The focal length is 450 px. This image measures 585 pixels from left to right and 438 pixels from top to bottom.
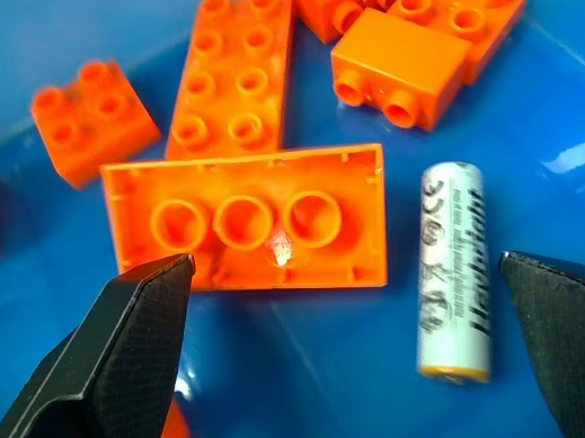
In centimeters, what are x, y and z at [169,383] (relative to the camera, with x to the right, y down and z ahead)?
(-2.3, 3.0, 8.0)

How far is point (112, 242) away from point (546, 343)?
106 mm

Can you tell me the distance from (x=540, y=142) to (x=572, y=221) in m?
0.02

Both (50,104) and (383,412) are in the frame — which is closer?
(383,412)

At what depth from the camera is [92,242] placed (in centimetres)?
12.2

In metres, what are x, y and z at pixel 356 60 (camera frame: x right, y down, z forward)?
(0.017, -0.042, 0.120)

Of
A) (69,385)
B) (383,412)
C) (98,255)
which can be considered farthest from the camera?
(98,255)

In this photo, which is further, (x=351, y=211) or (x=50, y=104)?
(x=50, y=104)

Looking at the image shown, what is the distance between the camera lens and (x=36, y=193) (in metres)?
0.13

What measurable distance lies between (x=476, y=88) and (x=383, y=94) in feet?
0.10

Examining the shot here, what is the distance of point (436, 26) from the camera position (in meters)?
0.13

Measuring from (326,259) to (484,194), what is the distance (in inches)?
1.83

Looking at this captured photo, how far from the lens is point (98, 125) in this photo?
128mm

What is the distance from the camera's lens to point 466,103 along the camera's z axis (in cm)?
12.9

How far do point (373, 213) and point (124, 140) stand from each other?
75 millimetres

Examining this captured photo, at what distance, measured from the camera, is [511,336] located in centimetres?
10.0

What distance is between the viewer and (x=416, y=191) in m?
0.12

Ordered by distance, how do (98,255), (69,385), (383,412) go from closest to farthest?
(69,385) < (383,412) < (98,255)

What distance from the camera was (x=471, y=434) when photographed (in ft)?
0.30

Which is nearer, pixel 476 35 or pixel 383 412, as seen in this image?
pixel 383 412

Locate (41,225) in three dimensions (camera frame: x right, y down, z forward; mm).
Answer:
(-74, 2, 127)

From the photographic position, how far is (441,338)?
0.299 ft

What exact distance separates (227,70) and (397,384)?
98 millimetres
